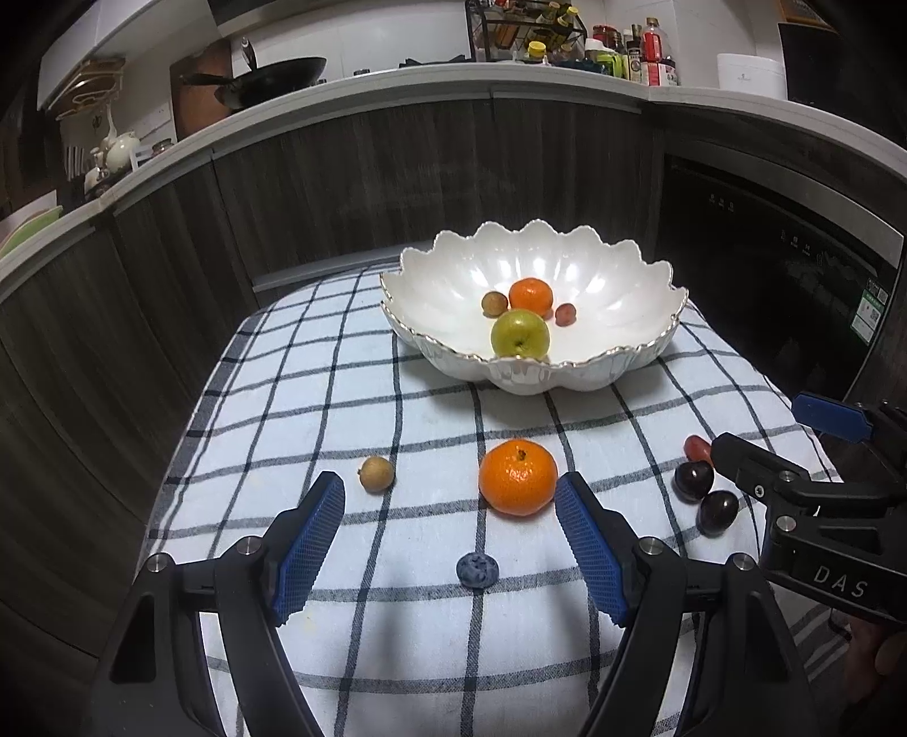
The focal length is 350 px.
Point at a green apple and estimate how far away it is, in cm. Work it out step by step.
Position in the image: (517, 334)
Endpoints: (490, 331), (549, 335)
Size in the image = √((549 − 490)² + (335 − 331)²) = 59 px
Physical size ≈ 4.6 cm
Depth = focal length × physical size / size in the image = 350 × 4.6 / 59 = 27.3 cm
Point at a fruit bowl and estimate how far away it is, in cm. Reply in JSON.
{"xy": [628, 303], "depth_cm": 32.7}
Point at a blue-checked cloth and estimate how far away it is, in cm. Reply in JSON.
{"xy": [391, 648], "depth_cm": 14.0}
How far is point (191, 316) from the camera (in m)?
0.724
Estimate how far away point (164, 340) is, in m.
0.748
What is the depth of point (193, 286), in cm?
67.4
